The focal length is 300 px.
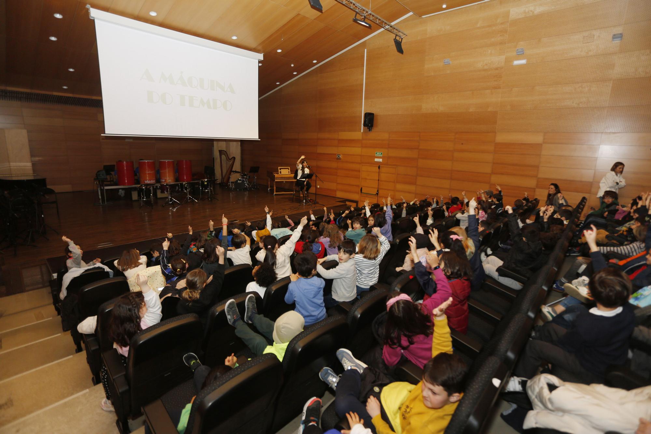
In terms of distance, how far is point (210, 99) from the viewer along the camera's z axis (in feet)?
24.1

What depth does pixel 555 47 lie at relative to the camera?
7.17 metres

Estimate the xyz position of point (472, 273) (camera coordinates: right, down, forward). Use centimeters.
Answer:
(120, 46, 243)

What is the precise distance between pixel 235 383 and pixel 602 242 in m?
5.18

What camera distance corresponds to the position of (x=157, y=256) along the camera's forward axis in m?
3.99

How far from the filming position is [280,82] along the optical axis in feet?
42.4

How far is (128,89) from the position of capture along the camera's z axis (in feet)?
19.7

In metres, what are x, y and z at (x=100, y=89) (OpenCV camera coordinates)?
(-8.20, -4.64, 10.88)

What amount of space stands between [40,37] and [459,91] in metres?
10.4

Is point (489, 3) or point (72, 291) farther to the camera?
point (489, 3)

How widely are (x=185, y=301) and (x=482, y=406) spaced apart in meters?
2.20

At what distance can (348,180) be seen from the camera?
11664 millimetres

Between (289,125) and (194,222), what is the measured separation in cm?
750

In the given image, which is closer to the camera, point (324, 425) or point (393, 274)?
point (324, 425)

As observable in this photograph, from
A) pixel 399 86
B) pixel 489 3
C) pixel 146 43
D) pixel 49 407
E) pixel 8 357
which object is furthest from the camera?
pixel 399 86

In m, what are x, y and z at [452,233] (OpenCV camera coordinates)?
(1.33, 0.17, 3.14)

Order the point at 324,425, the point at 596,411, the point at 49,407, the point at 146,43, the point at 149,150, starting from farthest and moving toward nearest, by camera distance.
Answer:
the point at 149,150
the point at 146,43
the point at 49,407
the point at 324,425
the point at 596,411

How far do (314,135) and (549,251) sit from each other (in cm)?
1010

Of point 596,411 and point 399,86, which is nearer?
point 596,411

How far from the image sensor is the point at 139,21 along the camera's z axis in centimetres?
614

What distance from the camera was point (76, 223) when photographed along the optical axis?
7.17 meters

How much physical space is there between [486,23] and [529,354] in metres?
9.04

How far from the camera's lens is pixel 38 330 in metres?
3.36
